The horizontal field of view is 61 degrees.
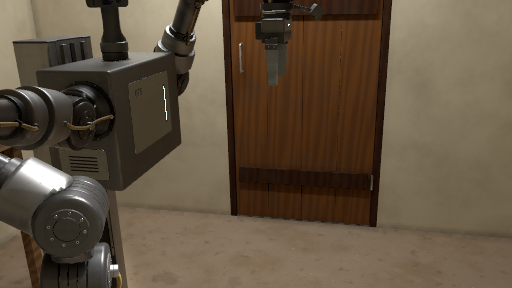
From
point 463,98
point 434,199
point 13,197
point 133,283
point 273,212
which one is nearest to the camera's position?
point 13,197

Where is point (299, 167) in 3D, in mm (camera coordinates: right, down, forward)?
(264, 143, 2663)

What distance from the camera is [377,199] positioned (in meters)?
2.613

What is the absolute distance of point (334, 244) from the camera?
249.6 cm

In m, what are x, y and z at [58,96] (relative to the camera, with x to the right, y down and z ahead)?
(-0.350, -0.084, 0.775)

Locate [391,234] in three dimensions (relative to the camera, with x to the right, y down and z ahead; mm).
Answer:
(801, 535, 2588)

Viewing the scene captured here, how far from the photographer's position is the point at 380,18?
2.310 metres

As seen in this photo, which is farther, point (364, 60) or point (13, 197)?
point (364, 60)

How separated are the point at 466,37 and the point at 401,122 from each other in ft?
1.778

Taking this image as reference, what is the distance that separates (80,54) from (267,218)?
1.907 m

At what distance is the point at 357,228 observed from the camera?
2.665 metres

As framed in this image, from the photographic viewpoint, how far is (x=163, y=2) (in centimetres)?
253.2

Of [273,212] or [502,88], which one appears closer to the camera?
[502,88]

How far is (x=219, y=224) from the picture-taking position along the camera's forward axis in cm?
275.2

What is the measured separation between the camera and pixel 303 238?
2.566 m

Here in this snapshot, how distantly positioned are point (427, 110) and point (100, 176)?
6.363ft

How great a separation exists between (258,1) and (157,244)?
1.489m

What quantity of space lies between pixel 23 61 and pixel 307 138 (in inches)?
70.59

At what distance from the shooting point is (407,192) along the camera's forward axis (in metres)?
2.566

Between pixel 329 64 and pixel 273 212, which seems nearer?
pixel 329 64

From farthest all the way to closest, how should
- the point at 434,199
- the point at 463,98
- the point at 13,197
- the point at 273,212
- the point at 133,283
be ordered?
the point at 273,212
the point at 434,199
the point at 463,98
the point at 133,283
the point at 13,197

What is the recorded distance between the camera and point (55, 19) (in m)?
2.710

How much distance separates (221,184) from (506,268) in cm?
165.1
